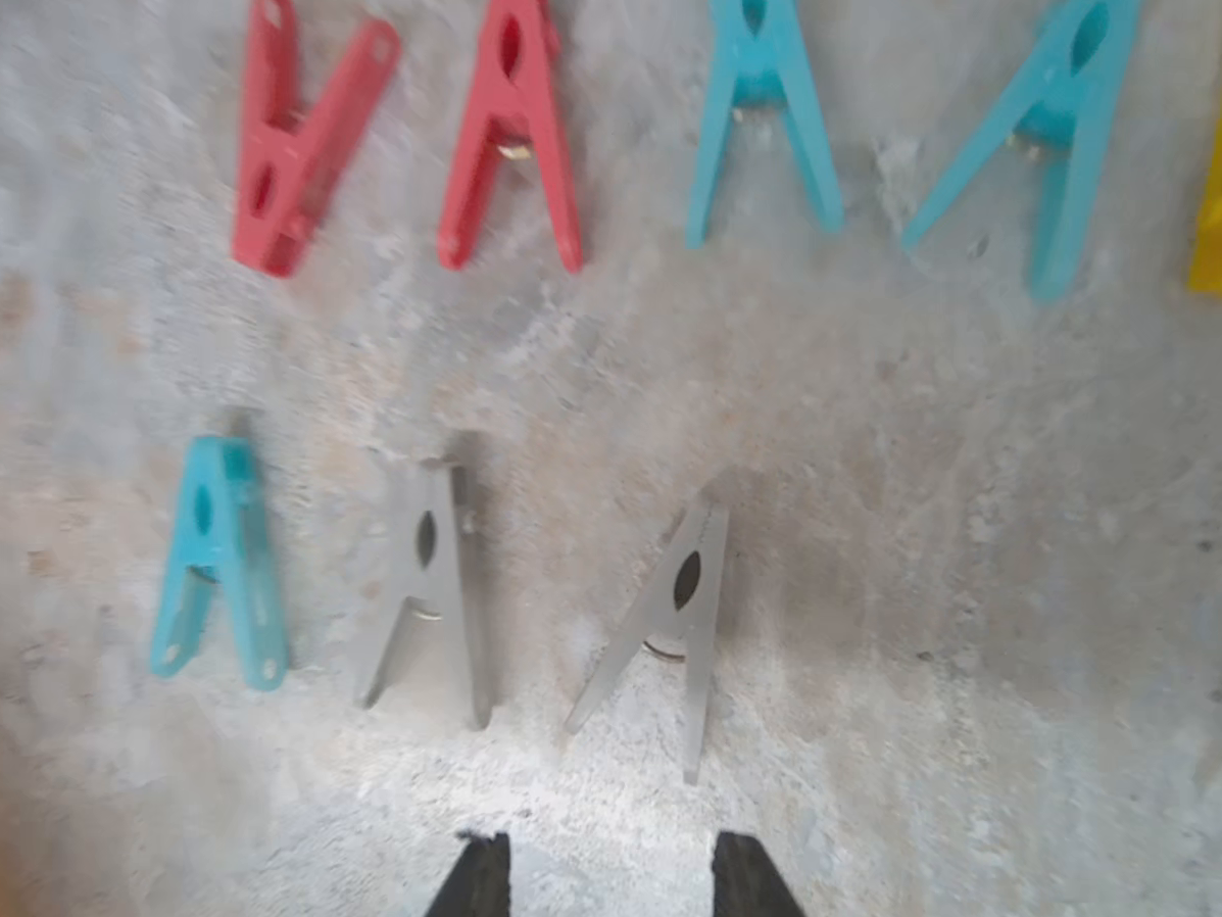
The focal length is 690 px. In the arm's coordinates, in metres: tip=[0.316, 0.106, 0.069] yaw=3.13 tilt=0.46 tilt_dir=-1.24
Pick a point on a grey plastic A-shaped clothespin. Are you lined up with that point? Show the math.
Grey plastic A-shaped clothespin: at (677, 600)
Going straight down, the gripper lands at: (659, 704)
Error right in the image ≈ 0.005 m
Error up in the image ≈ 0.024 m
Image right, in the arm's axes = (cos(yaw), sin(yaw)) = (cos(3.13), sin(3.13)) = (-1.000, 0.012)
Image up, in the arm's axes = (-sin(yaw), cos(yaw)) = (-0.012, -1.000)
Move = error right × image right + error up × image up = 0.005 × (-1.000, 0.012) + 0.024 × (-0.012, -1.000) = (-0.005, -0.024) m
Goal = tip + move = (0.316, 0.106) + (-0.005, -0.024) = (0.311, 0.082) m
Distance to move = √((-0.005)² + (-0.024)²) = 0.025 m
Lined up (within 0.02 m)? 0.025 ≥ 0.02, so no
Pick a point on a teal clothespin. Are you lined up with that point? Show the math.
Teal clothespin: at (1059, 102)
Going straight down, the gripper lands at: (659, 704)
Error right in the image ≈ 0.072 m
Error up in the image ≈ 0.111 m
Image right, in the arm's axes = (cos(yaw), sin(yaw)) = (cos(3.13), sin(3.13)) = (-1.000, 0.012)
Image up, in the arm's axes = (-sin(yaw), cos(yaw)) = (-0.012, -1.000)
Move = error right × image right + error up × image up = 0.072 × (-1.000, 0.012) + 0.111 × (-0.012, -1.000) = (-0.073, -0.110) m
Goal = tip + move = (0.316, 0.106) + (-0.073, -0.110) = (0.243, -0.004) m
Distance to move = √((-0.073)² + (-0.110)²) = 0.132 m
Lined up (within 0.02 m)? 0.132 ≥ 0.02, so no
